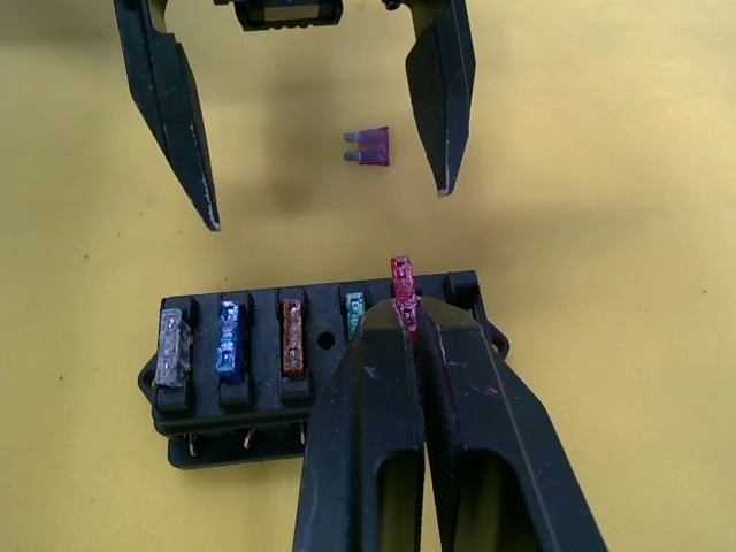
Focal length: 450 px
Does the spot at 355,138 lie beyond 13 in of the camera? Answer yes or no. No
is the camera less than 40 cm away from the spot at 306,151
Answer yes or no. Yes
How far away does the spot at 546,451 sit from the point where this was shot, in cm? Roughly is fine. The camera is 6 cm from the spot at 546,451.
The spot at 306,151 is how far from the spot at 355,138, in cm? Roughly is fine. About 2 cm apart.
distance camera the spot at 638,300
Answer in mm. It's roughly 168 mm from the lens.
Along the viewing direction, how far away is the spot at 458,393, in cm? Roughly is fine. About 6 cm from the camera.
